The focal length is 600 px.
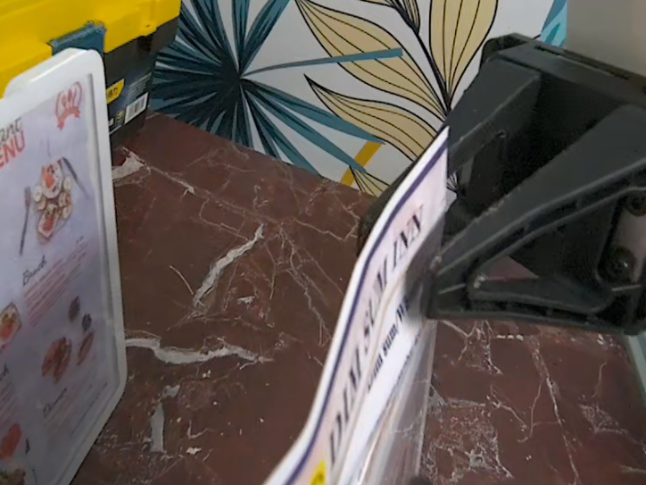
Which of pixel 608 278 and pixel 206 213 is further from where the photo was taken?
pixel 206 213

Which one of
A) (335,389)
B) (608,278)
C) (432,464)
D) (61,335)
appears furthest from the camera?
(432,464)

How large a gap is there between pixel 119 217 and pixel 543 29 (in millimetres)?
460

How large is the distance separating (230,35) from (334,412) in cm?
64.9

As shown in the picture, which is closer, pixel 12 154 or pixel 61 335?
pixel 12 154

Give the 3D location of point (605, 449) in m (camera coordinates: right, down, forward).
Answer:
(0.214, 0.145, 0.510)

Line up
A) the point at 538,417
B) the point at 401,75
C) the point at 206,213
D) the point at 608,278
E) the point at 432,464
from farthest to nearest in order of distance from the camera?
the point at 401,75 > the point at 206,213 > the point at 538,417 > the point at 432,464 > the point at 608,278

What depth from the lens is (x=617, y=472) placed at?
0.495 m

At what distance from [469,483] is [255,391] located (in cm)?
15.6

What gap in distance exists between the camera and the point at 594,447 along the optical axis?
0.506 meters

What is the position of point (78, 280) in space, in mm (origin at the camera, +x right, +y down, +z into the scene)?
(-132, 18, 314)

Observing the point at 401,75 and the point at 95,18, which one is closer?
the point at 95,18

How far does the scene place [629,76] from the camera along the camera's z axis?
0.197 meters

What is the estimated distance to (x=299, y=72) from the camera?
696mm

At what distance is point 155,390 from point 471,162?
0.297 metres

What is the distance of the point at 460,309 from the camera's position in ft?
0.556

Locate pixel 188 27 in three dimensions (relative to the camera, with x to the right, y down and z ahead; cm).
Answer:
(-16.5, -24.6, 69.1)

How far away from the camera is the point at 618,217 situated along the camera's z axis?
184 millimetres

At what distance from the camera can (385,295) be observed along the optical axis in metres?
0.133

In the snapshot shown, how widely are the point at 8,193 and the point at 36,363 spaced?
0.291 ft

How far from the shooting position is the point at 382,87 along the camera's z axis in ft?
2.258

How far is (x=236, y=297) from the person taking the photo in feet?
1.655
